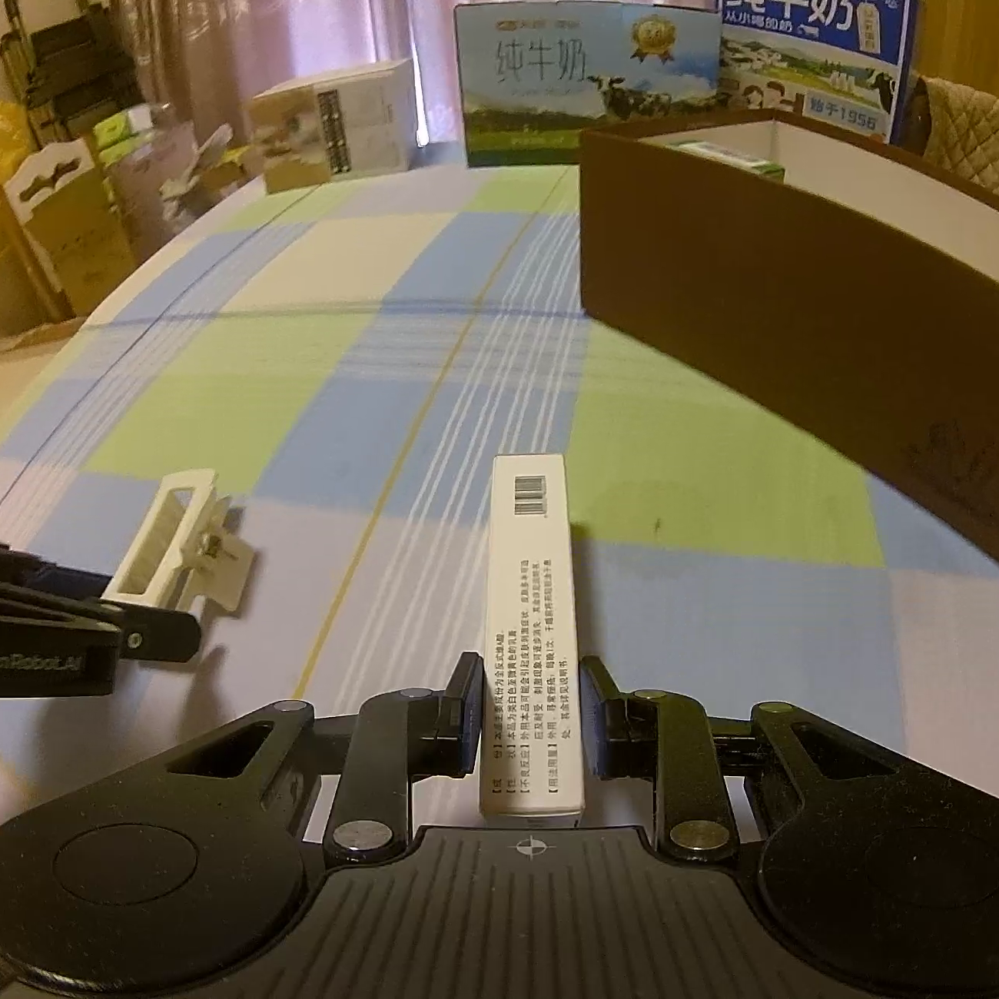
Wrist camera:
The breadth of the slim white carton is about 2.3 centimeters.
Taking depth into account, the slim white carton at (x=532, y=631) and the brown open box at (x=823, y=323) are 19.2 centimeters apart.
Between the brown open box and the slim white carton, the one that lies farther from the camera is the brown open box.
